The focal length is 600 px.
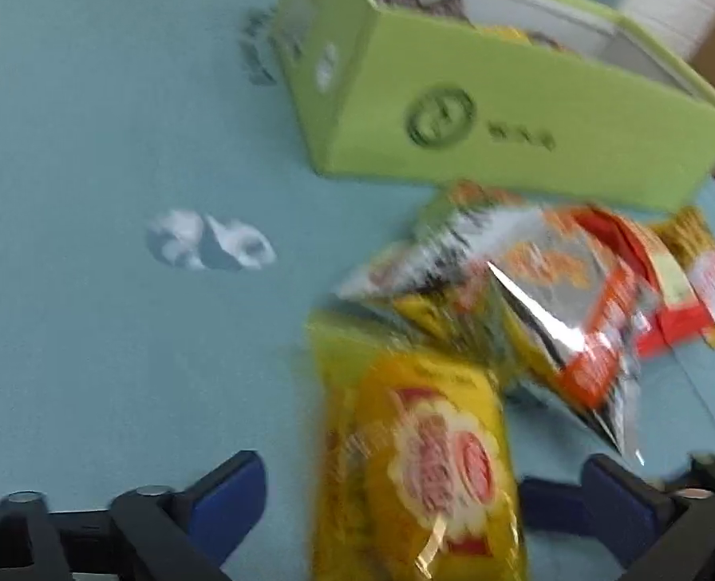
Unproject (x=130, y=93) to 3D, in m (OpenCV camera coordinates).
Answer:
(-0.123, -0.104, 0.290)

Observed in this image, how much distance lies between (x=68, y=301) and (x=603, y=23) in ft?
1.45

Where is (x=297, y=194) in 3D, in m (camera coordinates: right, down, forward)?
(-0.028, -0.044, 0.271)

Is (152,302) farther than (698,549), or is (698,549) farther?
(152,302)

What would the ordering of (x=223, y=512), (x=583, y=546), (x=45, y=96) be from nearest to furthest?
1. (x=223, y=512)
2. (x=583, y=546)
3. (x=45, y=96)

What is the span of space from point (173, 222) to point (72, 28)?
0.20 meters

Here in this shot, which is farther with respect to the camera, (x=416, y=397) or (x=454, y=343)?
(x=454, y=343)

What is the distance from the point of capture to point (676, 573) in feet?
0.22

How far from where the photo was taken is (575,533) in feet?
0.60

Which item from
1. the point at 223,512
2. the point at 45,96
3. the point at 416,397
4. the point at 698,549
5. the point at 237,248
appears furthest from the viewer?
the point at 45,96

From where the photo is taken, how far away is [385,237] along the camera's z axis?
0.27m

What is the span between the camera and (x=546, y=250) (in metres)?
0.21

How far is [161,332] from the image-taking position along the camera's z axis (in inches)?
7.88

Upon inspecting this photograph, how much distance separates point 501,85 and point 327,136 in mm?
86

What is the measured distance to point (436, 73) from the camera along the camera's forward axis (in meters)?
0.25

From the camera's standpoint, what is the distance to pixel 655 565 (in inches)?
2.72

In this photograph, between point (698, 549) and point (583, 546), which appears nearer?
point (698, 549)

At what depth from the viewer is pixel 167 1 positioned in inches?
14.94

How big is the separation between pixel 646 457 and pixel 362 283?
0.464 feet

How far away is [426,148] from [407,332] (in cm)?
10.7

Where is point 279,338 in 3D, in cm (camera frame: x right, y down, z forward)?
(-2.8, 1.7, 21.4)

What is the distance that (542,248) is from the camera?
21.3 centimetres

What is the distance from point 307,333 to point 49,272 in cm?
10.1
